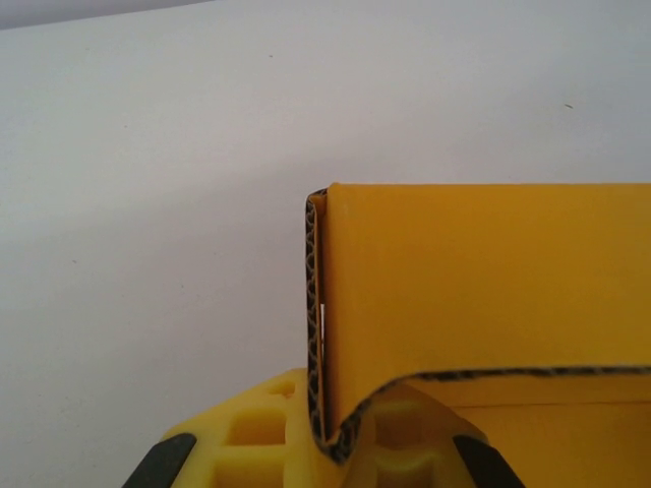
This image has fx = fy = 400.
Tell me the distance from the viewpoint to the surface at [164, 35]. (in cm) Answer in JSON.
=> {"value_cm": 30.2}
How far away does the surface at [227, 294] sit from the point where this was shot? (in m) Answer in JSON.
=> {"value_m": 0.168}
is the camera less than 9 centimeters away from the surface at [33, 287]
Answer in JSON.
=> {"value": false}
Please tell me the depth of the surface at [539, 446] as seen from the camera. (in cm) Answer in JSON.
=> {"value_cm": 13.5}
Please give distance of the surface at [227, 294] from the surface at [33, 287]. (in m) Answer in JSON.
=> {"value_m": 0.081}
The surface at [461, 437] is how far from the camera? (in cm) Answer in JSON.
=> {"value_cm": 6.7}
